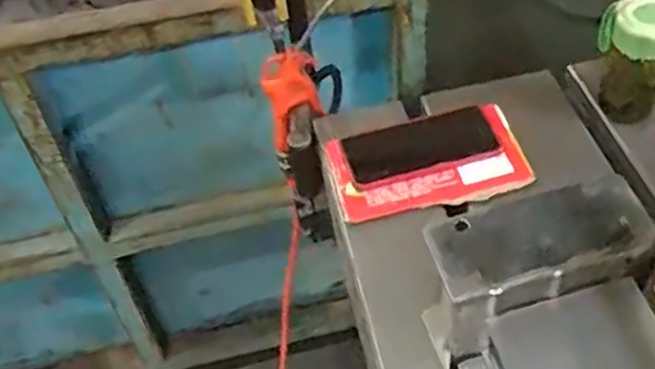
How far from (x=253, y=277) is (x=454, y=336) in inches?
37.69

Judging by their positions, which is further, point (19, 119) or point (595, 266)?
point (19, 119)

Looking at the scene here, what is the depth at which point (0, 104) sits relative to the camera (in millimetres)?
1056

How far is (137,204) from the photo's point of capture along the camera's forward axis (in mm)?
1331

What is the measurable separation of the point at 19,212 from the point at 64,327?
1.289ft

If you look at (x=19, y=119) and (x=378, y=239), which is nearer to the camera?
(x=378, y=239)

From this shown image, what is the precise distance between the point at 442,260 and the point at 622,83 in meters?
0.375

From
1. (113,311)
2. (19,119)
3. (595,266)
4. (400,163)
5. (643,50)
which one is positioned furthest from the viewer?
(113,311)

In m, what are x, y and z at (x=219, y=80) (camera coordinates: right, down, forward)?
(-0.167, -0.163, 1.164)

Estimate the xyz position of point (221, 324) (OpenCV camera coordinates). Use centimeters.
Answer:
(-23.1, 30.3, 164.1)

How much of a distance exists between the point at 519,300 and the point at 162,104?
77.3 cm

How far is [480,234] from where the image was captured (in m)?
0.580

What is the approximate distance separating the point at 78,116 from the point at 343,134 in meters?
0.513

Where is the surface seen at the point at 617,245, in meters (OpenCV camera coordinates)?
(0.217, 0.045, 0.558)

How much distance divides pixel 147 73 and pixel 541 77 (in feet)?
1.869

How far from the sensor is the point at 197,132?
1.253m

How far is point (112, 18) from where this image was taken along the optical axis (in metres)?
1.035

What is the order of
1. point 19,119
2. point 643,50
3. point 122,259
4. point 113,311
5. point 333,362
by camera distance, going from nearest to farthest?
point 643,50
point 19,119
point 122,259
point 113,311
point 333,362

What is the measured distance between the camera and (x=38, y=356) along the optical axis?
5.256 feet

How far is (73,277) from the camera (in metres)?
1.474

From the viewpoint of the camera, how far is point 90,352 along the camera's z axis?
1.661 metres

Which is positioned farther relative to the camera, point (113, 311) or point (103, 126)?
point (113, 311)

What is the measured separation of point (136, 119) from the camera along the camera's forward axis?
1.202 m
